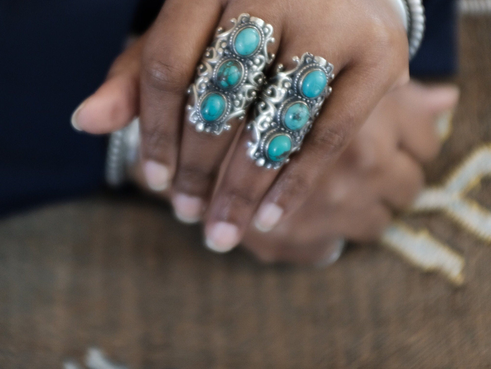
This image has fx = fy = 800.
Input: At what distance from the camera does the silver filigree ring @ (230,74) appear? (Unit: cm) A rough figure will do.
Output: approx. 26 centimetres
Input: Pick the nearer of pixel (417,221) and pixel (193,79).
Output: pixel (193,79)
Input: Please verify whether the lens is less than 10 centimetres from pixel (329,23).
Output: no
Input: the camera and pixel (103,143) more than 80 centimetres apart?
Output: no
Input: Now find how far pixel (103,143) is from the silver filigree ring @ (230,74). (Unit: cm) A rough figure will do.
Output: approx. 10 centimetres
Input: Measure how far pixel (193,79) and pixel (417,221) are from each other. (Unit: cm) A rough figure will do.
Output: approx. 12 centimetres
